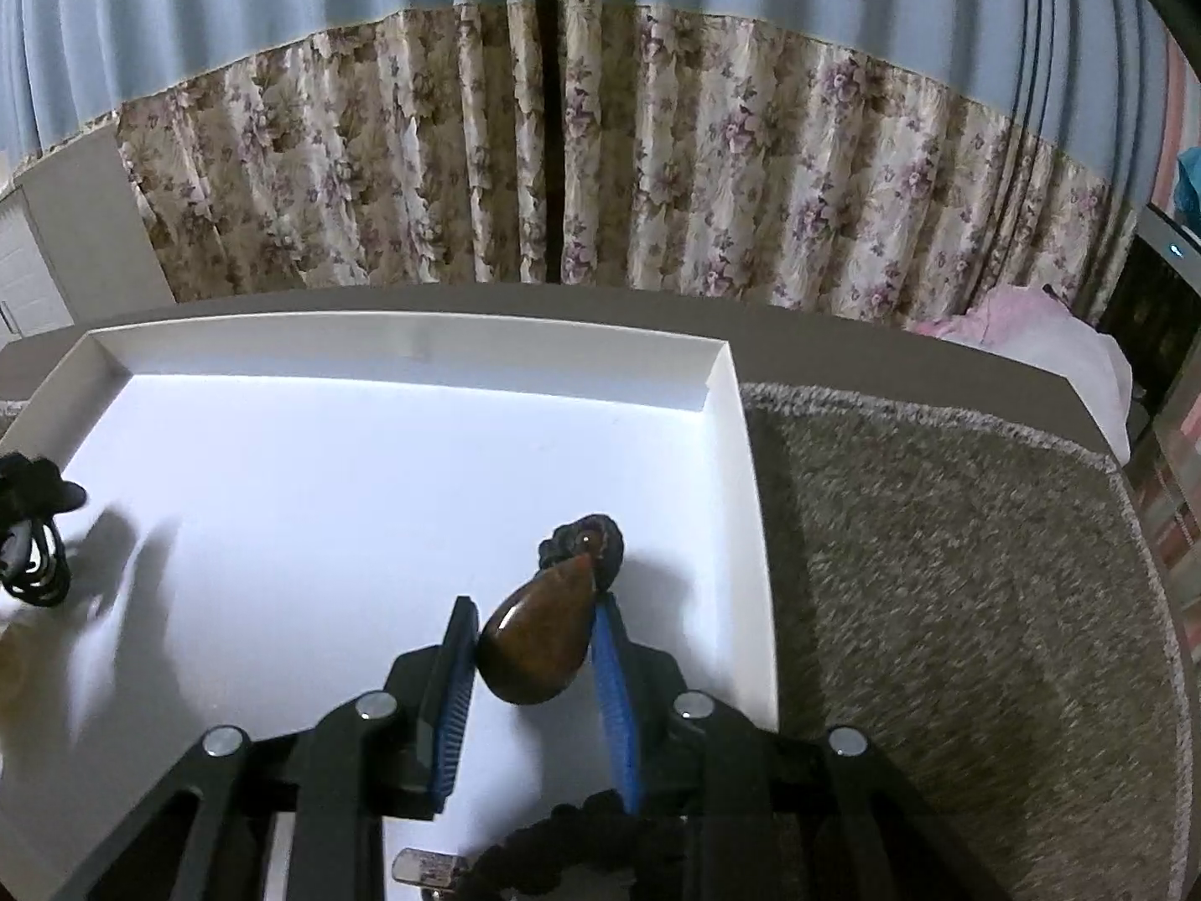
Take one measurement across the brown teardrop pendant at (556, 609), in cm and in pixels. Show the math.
Actual size ~ 3.9 cm
Edge pixels: (499, 697), (591, 556)
Size in the image = sqrt((591 - 499)**2 + (697 - 556)**2) = 168 px
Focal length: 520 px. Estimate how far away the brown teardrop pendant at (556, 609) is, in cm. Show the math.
Depth = focal length * actual size / size in the image = 520 * 3.9 / 168 = 12.1 cm
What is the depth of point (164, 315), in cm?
28.4
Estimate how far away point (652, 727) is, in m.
0.075
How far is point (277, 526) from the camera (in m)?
0.166
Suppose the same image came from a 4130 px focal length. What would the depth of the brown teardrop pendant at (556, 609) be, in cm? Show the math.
Depth = focal length * actual size / size in the image = 4130 * 3.9 / 168 = 95.9 cm
